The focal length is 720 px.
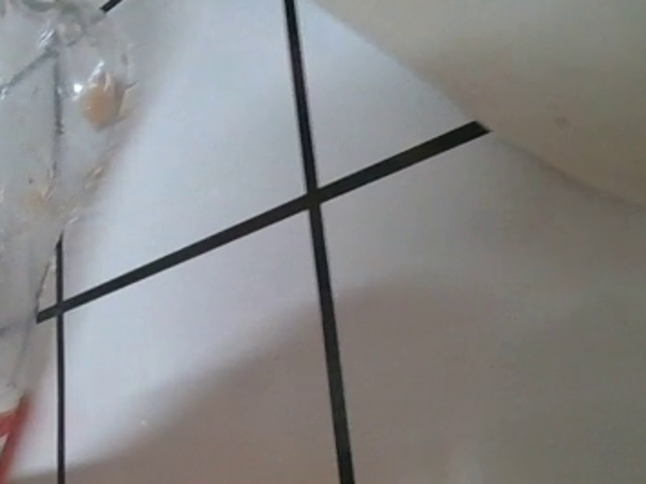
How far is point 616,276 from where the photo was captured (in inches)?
5.01

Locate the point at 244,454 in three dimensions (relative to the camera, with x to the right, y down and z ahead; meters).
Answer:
(-0.018, 0.050, 0.163)

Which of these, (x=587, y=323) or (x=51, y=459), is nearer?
(x=587, y=323)

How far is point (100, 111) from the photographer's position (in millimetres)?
215

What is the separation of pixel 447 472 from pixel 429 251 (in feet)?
0.146

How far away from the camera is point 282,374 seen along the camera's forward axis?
0.535 ft

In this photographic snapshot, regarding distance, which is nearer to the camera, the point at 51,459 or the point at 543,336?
the point at 543,336

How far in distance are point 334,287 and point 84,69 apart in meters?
0.103

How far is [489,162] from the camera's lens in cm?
14.7

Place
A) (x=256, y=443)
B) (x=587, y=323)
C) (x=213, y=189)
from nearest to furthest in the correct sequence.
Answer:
(x=587, y=323) < (x=256, y=443) < (x=213, y=189)

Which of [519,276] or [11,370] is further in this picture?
[11,370]

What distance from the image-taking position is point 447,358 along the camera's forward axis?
141 mm

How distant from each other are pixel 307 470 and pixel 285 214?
61mm

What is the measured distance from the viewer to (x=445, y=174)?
152 mm

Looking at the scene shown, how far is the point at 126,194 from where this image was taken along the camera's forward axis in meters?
0.214

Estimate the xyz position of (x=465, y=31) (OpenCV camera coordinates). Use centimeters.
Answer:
(2.9, -4.2, 15.4)

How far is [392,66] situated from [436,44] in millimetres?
12

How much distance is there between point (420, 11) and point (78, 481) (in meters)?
0.152

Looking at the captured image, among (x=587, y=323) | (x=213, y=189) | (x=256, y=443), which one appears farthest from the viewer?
(x=213, y=189)

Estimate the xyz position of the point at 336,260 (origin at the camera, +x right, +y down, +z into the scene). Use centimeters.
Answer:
(0.3, 0.4, 16.3)

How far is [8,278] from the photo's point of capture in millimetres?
202

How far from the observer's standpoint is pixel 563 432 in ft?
0.409
